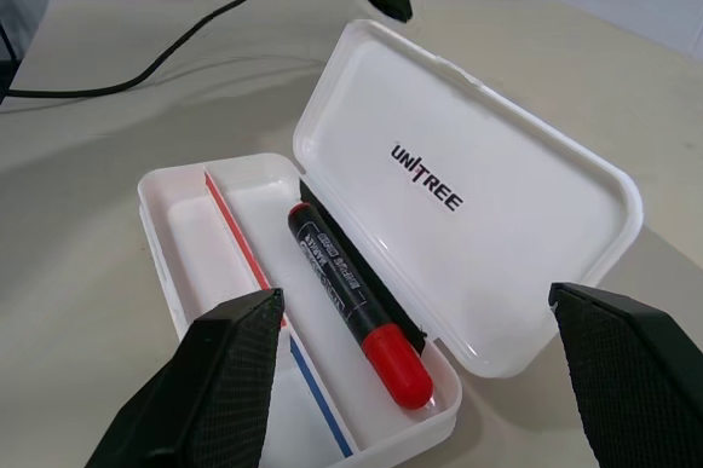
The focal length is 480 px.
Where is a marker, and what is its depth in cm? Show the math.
Position in the image: (385, 346)
Endpoints: (342, 316), (374, 296)
Apparent size = √((374 − 342)² + (316 − 296)²) = 38 px
Physical size ≈ 1.4 cm
Distance = focal length × physical size ÷ apparent size = 480 × 1.4 ÷ 38 = 17.7 cm
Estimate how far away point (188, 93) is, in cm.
33.4
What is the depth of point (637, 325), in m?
0.073
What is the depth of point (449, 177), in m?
0.179
